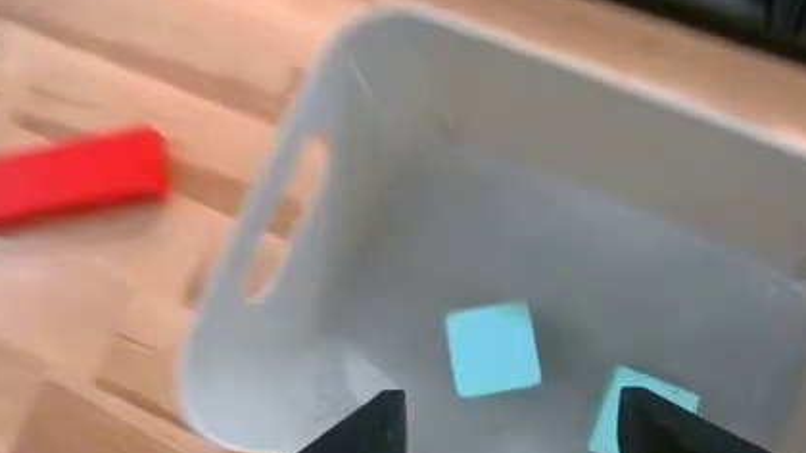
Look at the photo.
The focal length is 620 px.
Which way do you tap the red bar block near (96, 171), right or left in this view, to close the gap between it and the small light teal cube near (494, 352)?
Right
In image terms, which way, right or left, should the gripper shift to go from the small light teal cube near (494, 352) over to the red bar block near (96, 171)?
Left
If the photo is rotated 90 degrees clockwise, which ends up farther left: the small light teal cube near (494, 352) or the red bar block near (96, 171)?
The small light teal cube
